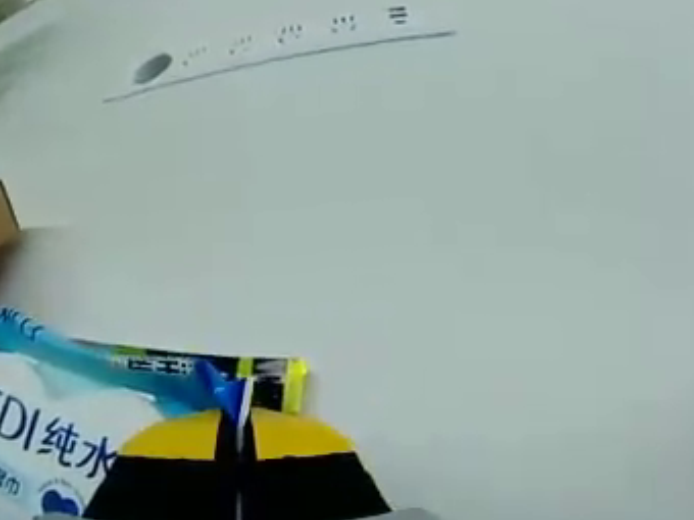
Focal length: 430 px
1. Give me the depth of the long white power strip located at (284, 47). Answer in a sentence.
It's roughly 28.6 centimetres from the lens.
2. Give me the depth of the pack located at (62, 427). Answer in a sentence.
It's roughly 11.7 centimetres from the lens.
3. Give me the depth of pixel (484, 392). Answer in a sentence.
It's roughly 14.9 centimetres from the lens.
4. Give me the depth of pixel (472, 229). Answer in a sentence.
It's roughly 18.4 centimetres from the lens.
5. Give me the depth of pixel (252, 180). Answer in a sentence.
It's roughly 22.3 centimetres from the lens.
